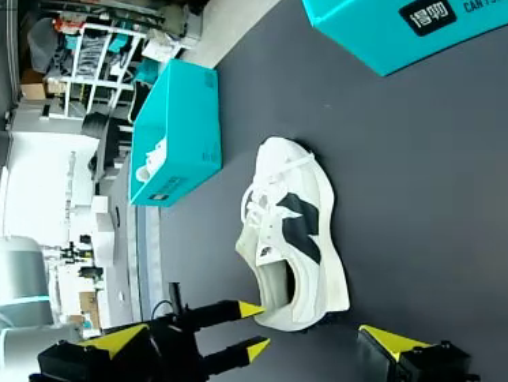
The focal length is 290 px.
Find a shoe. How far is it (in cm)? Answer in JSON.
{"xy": [286, 203], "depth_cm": 37.2}
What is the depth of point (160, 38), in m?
2.705
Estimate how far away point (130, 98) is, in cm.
420.8
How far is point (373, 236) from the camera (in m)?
0.341
